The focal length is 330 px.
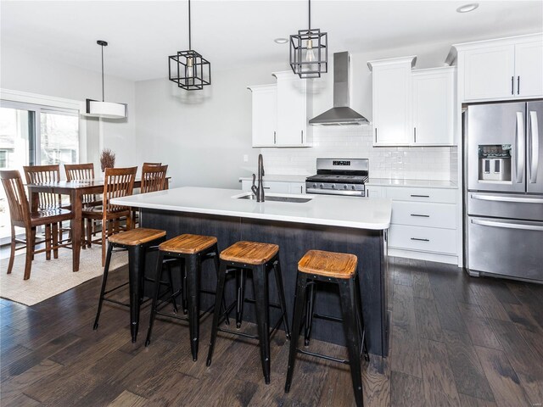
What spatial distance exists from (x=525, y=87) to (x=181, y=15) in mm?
3590

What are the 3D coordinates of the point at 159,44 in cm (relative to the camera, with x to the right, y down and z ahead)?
(-145, -205, 423)

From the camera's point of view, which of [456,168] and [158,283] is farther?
[456,168]

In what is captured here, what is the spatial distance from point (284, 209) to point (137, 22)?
114 inches

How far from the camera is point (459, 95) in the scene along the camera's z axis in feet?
11.8

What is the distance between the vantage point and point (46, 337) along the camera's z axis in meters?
2.26

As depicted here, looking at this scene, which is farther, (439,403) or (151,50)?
(151,50)

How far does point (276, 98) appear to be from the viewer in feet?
15.4

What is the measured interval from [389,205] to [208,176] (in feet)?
12.9

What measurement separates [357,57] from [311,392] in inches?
167

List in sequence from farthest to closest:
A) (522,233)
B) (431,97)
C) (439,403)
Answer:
(431,97)
(522,233)
(439,403)

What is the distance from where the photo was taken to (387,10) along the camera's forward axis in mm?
3270

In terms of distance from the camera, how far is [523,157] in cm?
316

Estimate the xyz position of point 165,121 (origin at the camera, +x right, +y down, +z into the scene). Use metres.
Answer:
(-1.93, -1.50, 6.02)

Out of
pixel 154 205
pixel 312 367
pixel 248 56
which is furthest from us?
pixel 248 56

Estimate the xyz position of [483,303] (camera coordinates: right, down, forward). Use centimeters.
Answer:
(178, 84, 277)

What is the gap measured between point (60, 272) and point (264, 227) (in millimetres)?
2520

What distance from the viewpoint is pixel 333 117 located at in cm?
418

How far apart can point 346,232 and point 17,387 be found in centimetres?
205

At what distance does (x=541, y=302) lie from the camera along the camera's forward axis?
2.79 m

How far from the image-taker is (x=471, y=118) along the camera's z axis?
336 centimetres

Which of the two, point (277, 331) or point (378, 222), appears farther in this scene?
point (277, 331)

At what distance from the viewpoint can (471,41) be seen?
12.3ft
